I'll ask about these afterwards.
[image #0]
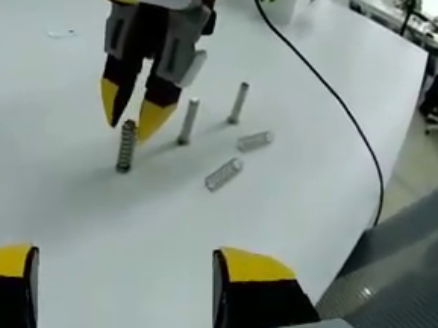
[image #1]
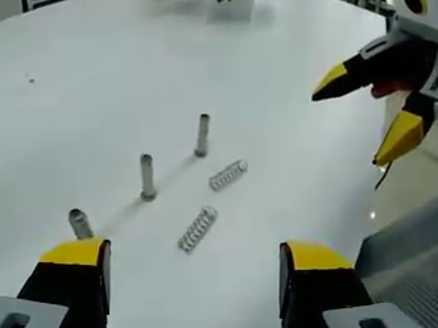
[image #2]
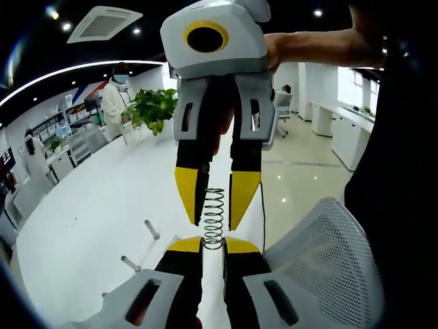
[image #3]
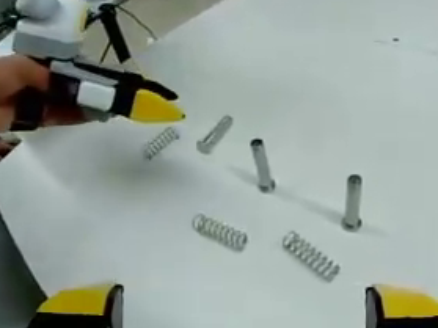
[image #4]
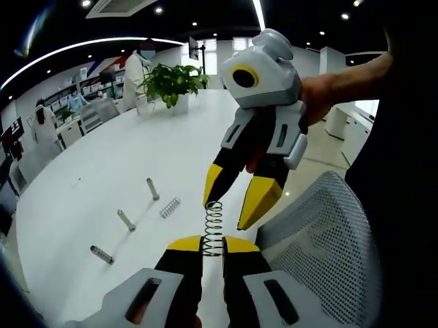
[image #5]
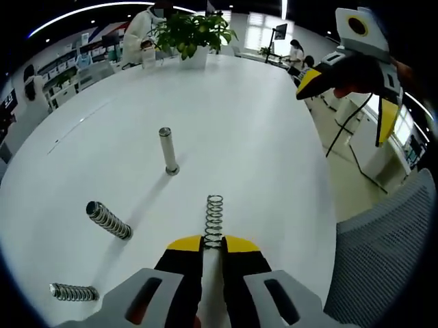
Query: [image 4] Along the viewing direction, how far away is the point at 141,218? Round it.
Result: About 0.26 m
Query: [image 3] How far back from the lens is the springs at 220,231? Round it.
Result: About 0.30 m
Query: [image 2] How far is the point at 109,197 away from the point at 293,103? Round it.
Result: About 5.73 m
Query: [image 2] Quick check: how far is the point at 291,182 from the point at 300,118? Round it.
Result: About 3.70 m
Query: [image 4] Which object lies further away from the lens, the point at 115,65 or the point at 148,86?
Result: The point at 115,65
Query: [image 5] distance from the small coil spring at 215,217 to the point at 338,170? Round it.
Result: About 2.08 m
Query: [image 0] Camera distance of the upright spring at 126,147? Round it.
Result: About 0.29 m
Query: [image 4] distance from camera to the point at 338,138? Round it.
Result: About 2.58 m
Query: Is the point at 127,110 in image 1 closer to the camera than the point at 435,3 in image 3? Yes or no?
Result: Yes
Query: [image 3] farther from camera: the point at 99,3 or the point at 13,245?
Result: The point at 99,3
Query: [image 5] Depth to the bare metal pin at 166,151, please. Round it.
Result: About 0.14 m
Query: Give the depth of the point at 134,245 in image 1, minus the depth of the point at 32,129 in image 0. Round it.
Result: -0.06 m
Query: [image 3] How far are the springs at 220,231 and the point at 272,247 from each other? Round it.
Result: About 0.05 m
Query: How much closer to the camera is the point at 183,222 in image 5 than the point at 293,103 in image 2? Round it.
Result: 4.21 m
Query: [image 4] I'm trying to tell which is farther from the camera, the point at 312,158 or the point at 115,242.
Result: The point at 312,158
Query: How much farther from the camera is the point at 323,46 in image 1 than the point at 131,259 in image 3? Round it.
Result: 0.42 m
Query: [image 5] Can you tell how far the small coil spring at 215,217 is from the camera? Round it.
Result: About 0.14 m
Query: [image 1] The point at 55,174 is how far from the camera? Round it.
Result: About 0.30 m
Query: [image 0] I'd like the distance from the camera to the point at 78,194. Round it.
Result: About 0.28 m
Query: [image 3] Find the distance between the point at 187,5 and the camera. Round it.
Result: About 3.48 m
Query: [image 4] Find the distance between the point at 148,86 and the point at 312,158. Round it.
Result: About 2.27 m
